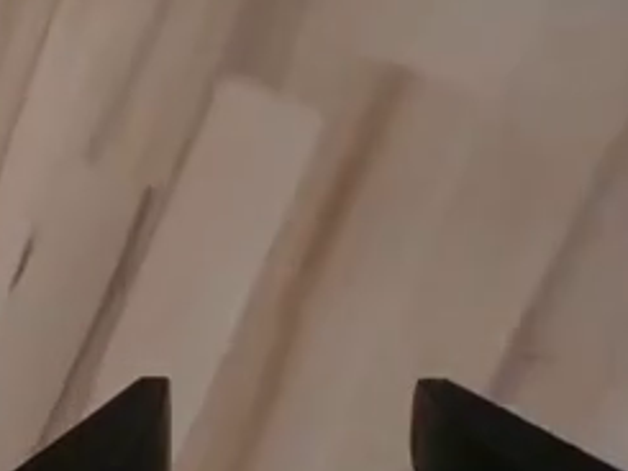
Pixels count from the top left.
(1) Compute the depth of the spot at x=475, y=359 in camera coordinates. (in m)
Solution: Approximately 0.308 meters
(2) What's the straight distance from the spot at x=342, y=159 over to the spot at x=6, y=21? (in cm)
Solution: Approximately 14.2 centimeters
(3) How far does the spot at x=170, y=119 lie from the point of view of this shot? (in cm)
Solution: Approximately 31.3 centimeters
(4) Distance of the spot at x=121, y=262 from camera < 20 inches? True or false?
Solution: True
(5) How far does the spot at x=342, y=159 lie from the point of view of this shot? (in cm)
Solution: Approximately 30.7 centimeters
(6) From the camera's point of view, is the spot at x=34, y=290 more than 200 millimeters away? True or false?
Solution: True
